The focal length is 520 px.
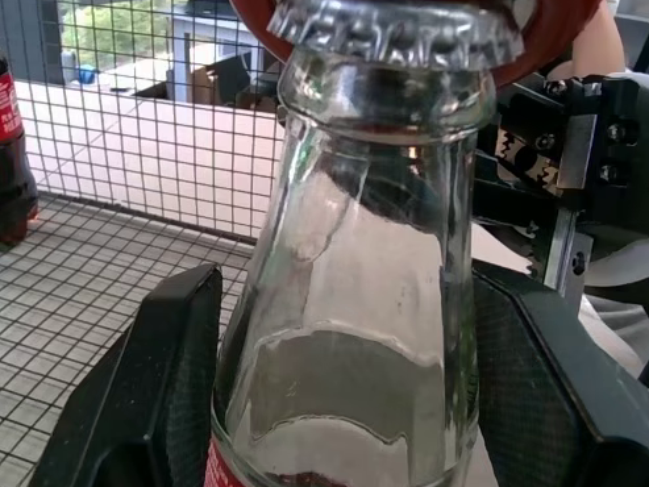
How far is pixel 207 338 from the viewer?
0.086m

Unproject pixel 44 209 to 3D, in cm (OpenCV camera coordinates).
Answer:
(-19.4, -2.3, 34.6)

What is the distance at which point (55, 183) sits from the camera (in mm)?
375

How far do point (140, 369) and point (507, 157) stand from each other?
119 millimetres

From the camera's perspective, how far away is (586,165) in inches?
5.41

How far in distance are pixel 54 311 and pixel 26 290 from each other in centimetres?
2.7

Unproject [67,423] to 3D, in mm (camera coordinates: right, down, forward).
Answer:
(-31, 22, 60)

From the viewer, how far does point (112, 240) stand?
0.325m

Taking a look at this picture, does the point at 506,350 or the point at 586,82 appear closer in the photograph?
the point at 506,350

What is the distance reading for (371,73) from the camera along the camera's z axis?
68 mm

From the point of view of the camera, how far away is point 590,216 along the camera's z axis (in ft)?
0.456

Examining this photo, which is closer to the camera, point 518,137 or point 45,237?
point 518,137

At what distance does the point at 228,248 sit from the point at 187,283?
0.248 m

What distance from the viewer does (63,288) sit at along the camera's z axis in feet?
0.910

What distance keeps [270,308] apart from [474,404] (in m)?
0.037

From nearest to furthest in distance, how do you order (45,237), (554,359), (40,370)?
(554,359) < (40,370) < (45,237)

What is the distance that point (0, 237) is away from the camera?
0.296 metres

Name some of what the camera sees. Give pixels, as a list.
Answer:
- glass bottle [354, 320]
